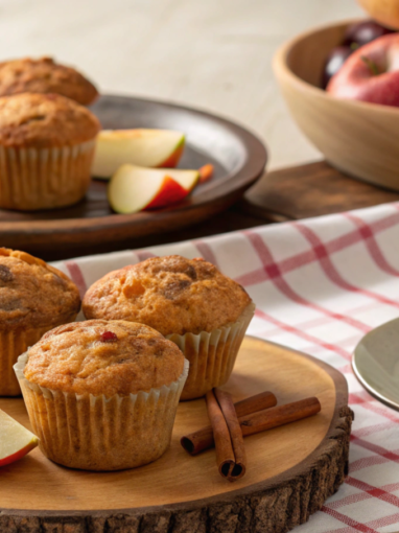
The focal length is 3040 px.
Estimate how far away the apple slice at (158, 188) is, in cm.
156.3
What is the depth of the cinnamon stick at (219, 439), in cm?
127.4
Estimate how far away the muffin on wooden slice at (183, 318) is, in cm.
133.2
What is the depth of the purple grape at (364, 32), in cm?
173.5
